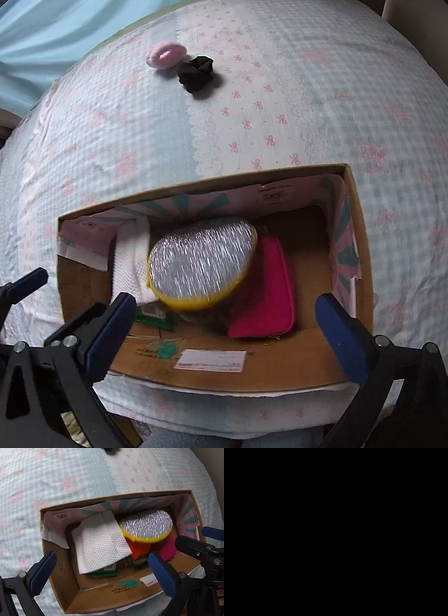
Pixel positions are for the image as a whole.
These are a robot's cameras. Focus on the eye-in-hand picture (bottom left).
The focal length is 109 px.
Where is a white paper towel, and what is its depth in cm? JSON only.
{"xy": [101, 543], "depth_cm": 19.0}
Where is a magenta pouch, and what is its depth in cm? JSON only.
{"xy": [167, 551], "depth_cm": 20.0}
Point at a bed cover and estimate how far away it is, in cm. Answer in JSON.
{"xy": [32, 487], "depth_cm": 24.8}
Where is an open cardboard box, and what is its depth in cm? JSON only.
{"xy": [112, 598], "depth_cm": 15.0}
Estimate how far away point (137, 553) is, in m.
0.189
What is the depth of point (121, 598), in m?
0.144
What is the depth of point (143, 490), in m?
0.281
